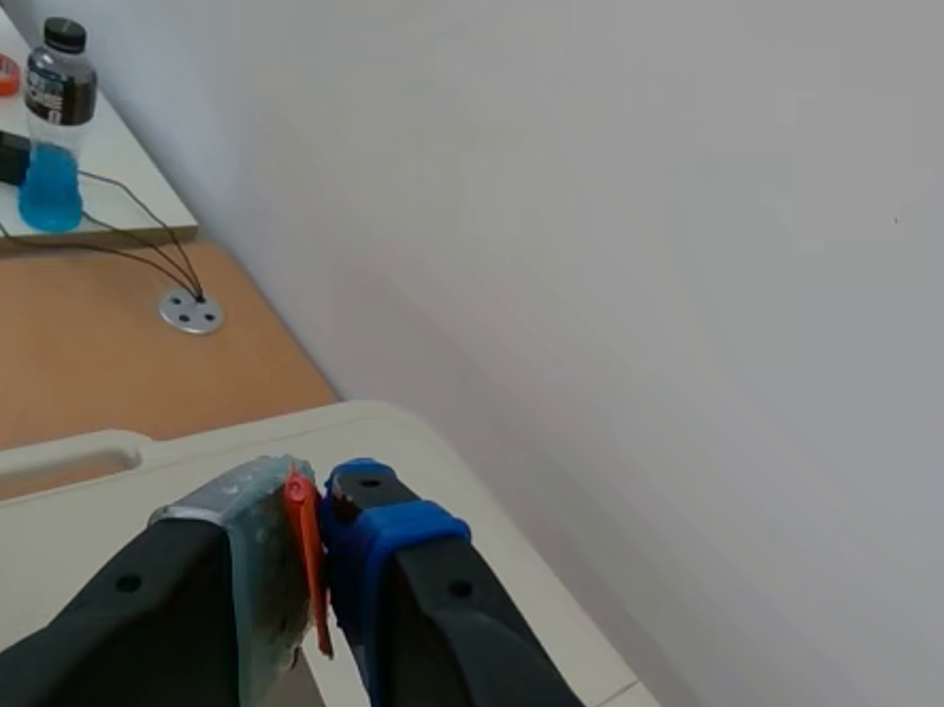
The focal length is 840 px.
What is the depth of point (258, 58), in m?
0.91
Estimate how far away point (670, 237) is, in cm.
59.9
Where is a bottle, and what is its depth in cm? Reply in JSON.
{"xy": [62, 81], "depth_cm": 82.3}
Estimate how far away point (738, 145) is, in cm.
54.5
